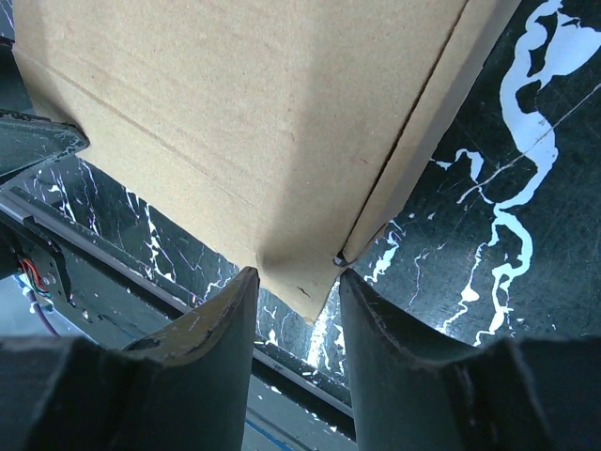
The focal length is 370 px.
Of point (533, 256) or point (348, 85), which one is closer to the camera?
point (348, 85)

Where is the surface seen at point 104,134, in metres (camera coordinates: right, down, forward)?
(-0.091, -0.043, 0.166)

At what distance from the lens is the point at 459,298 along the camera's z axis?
0.538ft

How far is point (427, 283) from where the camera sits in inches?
6.67

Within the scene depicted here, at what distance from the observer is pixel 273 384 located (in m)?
0.27

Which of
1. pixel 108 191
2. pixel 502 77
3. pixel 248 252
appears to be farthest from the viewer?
pixel 108 191

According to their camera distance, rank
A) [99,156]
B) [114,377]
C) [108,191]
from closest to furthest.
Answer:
1. [114,377]
2. [99,156]
3. [108,191]

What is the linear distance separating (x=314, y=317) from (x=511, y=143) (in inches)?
3.87

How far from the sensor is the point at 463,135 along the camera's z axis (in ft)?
0.45

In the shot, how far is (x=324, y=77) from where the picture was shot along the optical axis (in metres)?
0.10

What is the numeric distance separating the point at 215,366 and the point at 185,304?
0.799 feet

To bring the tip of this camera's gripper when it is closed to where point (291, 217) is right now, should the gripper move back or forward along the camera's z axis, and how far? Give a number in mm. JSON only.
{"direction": "back", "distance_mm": 24}

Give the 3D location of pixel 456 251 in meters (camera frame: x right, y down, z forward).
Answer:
(0.065, 0.009, 0.156)

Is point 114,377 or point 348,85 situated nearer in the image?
point 114,377

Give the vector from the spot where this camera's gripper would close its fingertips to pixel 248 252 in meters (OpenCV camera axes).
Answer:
(-0.021, -0.010, 0.001)

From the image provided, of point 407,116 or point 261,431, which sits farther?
point 261,431

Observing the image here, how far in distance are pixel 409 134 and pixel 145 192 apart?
12.9 centimetres

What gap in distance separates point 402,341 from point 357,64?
67mm

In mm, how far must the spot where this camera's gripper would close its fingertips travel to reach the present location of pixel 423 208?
60

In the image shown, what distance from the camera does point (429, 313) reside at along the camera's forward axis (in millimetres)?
176

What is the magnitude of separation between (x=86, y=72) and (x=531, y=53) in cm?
16.6

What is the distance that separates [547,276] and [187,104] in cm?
14.9

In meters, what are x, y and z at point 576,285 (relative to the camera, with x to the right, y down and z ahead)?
(0.102, 0.021, 0.137)

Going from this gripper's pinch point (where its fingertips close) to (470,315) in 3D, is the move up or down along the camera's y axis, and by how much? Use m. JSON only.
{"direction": "down", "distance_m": 0.019}

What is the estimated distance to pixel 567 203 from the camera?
0.418 feet

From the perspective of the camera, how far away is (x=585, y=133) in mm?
117

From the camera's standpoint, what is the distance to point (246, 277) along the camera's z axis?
12.9cm
